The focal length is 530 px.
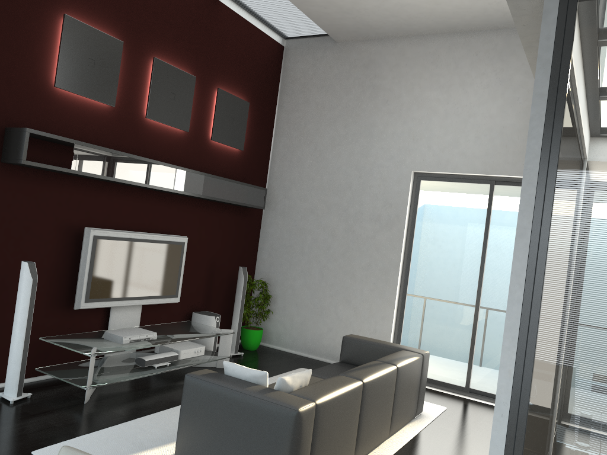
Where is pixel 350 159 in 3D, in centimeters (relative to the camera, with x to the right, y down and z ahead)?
(65, -94, 730)

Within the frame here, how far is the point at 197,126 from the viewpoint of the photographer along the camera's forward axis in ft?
21.5

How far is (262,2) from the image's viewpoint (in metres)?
6.77

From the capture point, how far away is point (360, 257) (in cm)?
712

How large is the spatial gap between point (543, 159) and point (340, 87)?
5868mm

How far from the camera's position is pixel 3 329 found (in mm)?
4675

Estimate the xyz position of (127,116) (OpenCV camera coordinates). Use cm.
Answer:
(-187, -118, 560)

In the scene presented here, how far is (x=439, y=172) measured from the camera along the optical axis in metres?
6.69

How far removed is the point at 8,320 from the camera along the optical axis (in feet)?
15.4

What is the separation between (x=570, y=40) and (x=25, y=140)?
4.10 metres

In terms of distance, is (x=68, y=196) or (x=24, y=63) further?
(x=68, y=196)

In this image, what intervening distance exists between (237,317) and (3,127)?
3.59 m

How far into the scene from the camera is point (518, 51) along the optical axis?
630 centimetres

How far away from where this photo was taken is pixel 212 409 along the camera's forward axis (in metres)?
3.39

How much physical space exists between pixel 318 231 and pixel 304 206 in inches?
17.3

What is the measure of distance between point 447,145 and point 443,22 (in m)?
1.50

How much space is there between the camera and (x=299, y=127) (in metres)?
7.76

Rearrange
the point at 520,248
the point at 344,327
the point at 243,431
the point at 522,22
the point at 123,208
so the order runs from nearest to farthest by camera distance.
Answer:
the point at 520,248 → the point at 522,22 → the point at 243,431 → the point at 123,208 → the point at 344,327

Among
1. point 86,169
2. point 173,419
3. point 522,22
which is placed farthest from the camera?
point 86,169

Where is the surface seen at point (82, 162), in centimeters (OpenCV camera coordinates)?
(-204, -60, 485)

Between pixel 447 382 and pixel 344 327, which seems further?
pixel 344 327

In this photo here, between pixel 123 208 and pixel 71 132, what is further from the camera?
pixel 123 208

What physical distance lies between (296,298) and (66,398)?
3571 millimetres
